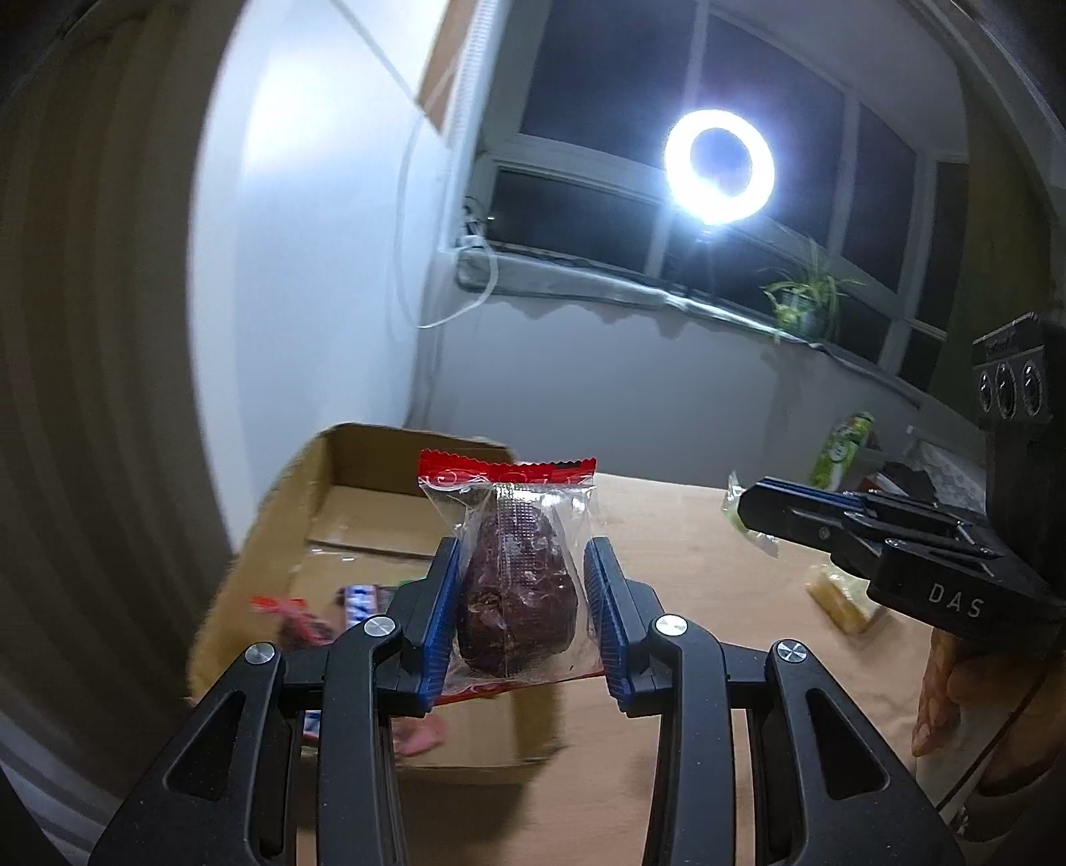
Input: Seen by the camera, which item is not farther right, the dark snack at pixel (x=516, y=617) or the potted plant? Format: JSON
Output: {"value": "the dark snack"}
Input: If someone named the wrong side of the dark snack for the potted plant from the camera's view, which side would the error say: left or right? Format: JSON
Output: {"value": "left"}
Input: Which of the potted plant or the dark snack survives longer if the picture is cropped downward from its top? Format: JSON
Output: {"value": "the dark snack"}
